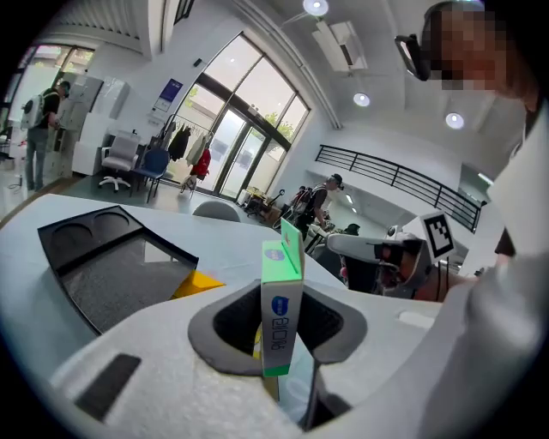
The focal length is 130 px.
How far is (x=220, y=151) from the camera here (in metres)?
3.123

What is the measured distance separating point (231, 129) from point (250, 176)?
1508 millimetres

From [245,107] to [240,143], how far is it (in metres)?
1.012

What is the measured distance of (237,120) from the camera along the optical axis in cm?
295.9

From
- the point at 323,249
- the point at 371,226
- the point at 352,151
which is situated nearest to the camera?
the point at 323,249

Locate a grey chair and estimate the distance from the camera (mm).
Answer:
(214,211), 657 mm

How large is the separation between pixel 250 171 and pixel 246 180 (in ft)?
1.048

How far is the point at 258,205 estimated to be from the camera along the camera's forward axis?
3704 millimetres

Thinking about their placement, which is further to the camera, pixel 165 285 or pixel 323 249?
pixel 323 249

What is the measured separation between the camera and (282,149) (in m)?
4.348

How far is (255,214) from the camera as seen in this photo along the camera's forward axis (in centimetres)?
396.8

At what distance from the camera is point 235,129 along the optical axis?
305.5 cm

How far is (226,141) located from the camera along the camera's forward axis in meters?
3.079

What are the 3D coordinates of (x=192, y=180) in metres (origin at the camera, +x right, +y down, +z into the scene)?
(-1.816, -0.790, 2.530)

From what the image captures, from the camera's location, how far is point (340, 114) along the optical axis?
4.512 m

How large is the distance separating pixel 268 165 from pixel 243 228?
4.026 meters

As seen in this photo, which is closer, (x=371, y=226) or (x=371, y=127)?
(x=371, y=127)

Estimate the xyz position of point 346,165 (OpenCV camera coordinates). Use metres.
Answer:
(2.650, -1.904, 4.277)
